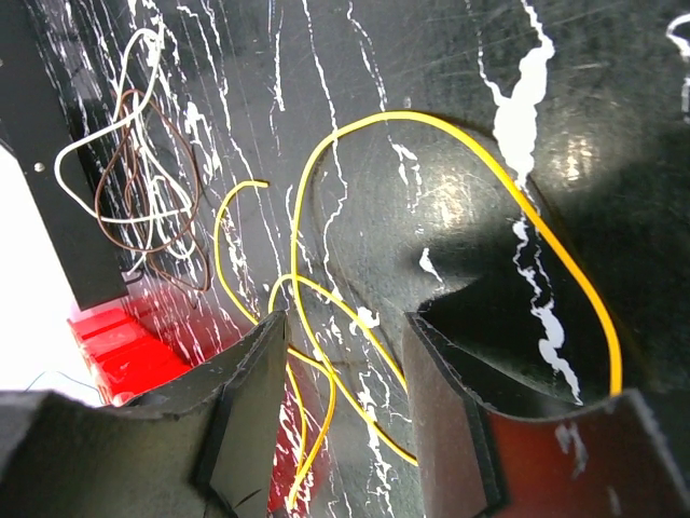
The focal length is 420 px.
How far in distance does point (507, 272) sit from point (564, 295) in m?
0.016

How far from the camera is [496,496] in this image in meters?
0.063

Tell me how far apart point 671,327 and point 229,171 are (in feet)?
0.643

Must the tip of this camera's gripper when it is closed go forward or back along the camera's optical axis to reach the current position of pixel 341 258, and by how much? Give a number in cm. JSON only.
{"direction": "forward", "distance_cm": 2.1}

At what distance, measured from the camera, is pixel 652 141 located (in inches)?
3.11

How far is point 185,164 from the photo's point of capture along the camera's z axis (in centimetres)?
26.5

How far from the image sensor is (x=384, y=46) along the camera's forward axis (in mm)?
119

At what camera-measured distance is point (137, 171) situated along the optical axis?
0.353 meters

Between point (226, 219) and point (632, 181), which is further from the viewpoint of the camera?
point (226, 219)

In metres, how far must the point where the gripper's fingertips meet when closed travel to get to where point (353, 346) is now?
0.042

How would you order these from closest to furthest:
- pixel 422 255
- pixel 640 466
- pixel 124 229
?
pixel 640 466, pixel 422 255, pixel 124 229

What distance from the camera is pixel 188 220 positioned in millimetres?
294

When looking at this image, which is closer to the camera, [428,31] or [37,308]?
[428,31]

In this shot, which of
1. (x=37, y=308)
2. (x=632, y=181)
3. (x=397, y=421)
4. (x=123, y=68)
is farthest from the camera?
(x=37, y=308)

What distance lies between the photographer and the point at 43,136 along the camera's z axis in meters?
0.403

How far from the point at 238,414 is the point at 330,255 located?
0.099 meters

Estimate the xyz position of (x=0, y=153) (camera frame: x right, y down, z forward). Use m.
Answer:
(-0.519, -0.163, 0.621)

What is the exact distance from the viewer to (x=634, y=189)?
0.084m

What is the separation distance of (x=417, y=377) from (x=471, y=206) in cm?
4.9

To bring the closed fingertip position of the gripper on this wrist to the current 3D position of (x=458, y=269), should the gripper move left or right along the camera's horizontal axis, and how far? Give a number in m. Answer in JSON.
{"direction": "right", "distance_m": 0.034}

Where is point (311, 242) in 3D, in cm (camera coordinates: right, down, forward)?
(-1.7, -0.9, 18.4)

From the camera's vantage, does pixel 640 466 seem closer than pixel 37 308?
Yes

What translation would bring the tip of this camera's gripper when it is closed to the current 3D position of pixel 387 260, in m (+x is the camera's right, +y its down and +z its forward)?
(0.015, -0.020, 0.000)

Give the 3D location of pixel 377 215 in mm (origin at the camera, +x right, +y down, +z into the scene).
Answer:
(10, -17, 145)

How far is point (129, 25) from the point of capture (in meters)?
0.257

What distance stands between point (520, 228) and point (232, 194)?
163mm

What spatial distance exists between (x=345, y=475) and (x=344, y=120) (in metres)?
0.198
